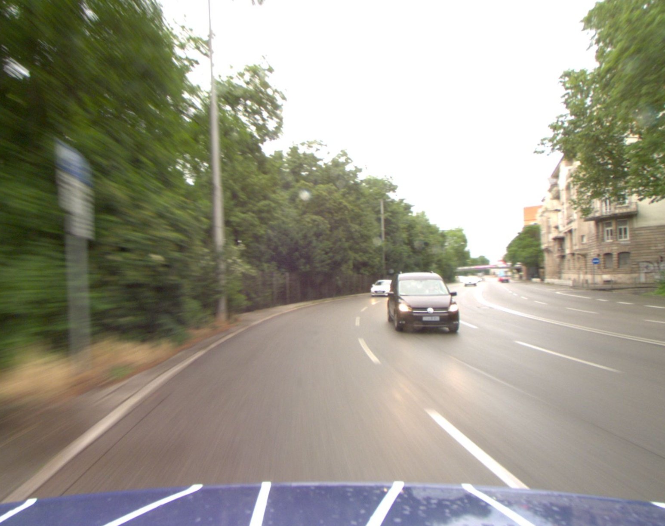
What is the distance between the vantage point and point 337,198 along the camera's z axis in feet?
122

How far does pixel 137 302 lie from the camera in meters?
6.83

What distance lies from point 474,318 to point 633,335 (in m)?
5.39

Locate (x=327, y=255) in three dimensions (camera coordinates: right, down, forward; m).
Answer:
(-0.69, -0.62, 31.99)

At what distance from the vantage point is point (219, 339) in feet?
34.9

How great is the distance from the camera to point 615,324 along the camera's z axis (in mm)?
15156

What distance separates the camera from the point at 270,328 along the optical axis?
13.6m

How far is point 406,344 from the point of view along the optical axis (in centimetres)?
1050

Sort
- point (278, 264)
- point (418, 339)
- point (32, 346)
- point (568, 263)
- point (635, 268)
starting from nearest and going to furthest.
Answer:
point (32, 346) → point (418, 339) → point (278, 264) → point (635, 268) → point (568, 263)

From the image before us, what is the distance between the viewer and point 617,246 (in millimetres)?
48969

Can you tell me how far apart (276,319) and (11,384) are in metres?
11.9

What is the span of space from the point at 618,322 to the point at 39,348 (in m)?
17.9

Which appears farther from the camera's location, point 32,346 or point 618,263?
point 618,263

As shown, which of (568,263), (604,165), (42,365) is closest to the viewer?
(42,365)

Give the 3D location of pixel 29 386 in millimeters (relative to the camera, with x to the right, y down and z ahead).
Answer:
(-4154, 1674, 4640)

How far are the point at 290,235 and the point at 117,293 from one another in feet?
63.4

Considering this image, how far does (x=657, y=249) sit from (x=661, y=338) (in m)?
43.4

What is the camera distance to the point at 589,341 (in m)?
11.3

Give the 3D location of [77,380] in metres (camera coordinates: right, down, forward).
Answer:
(-4.04, 1.85, 5.51)

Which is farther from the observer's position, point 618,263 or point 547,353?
point 618,263

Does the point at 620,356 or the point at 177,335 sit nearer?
the point at 177,335

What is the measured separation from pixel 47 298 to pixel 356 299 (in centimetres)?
2627

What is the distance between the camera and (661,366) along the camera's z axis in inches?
332
